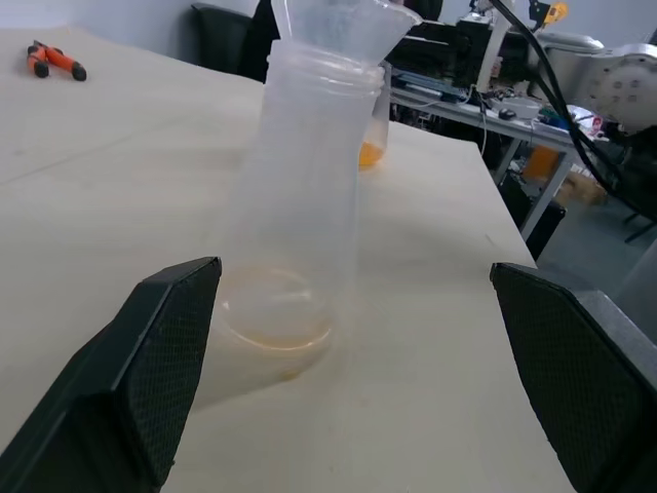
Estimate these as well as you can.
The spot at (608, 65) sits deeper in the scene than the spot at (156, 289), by 23.2 cm.
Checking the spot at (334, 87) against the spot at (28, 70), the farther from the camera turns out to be the spot at (28, 70).
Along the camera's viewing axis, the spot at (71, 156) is 31.3 cm out.
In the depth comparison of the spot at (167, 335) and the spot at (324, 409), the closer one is the spot at (167, 335).
